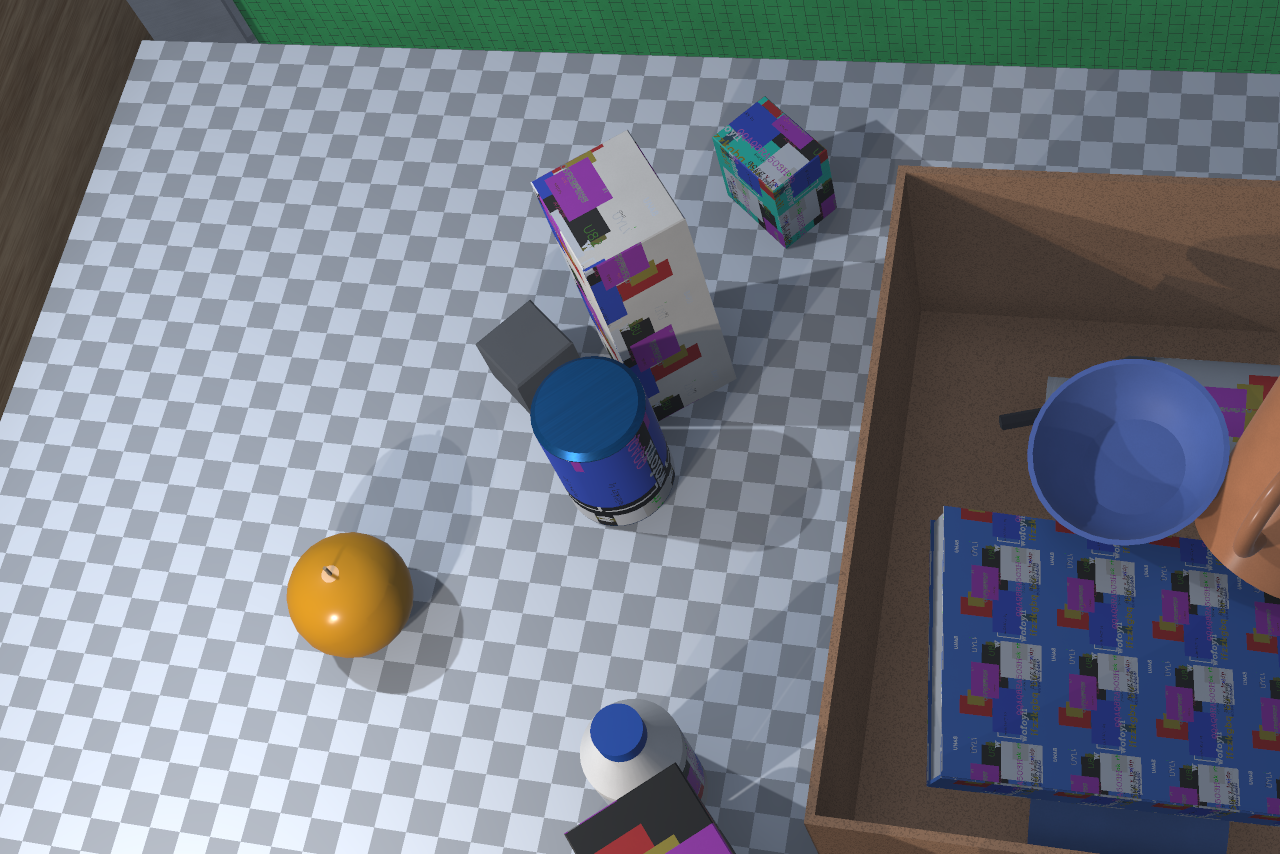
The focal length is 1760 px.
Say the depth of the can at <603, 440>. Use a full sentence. From the viewpoint of this photo, the can at <603, 440> is 1081 millimetres away.
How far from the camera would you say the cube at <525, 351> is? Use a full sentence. The photo places the cube at <525, 351> at a depth of 1192 millimetres.
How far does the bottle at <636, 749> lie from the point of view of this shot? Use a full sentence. The bottle at <636, 749> has a depth from the camera of 973 millimetres.
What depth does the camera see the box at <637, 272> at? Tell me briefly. The depth at the box at <637, 272> is 1049 millimetres.
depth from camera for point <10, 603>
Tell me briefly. The depth of point <10, 603> is 1243 millimetres.
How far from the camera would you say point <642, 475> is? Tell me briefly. Point <642, 475> is at a depth of 1123 millimetres.
